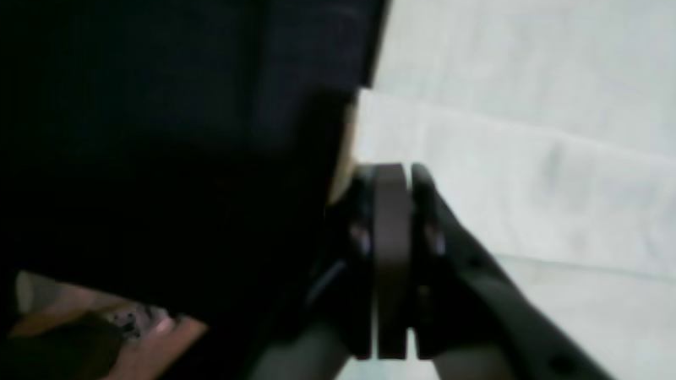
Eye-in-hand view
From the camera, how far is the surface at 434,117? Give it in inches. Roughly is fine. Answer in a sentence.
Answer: The surface at 434,117 sits 6 inches from the camera.
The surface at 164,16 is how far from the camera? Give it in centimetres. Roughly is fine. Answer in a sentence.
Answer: In this image, the depth of the surface at 164,16 is roughly 16 centimetres.
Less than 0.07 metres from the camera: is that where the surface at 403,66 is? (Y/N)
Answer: N
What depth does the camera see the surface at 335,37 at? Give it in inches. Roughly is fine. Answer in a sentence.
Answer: The distance from the camera to the surface at 335,37 is 6 inches.
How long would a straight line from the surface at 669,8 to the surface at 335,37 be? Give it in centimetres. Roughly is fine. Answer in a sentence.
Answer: Measured in 3D, the distance from the surface at 669,8 to the surface at 335,37 is 10 centimetres.
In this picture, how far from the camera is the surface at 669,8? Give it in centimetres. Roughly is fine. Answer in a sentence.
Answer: Seen from the camera, the surface at 669,8 lies at a depth of 13 centimetres.
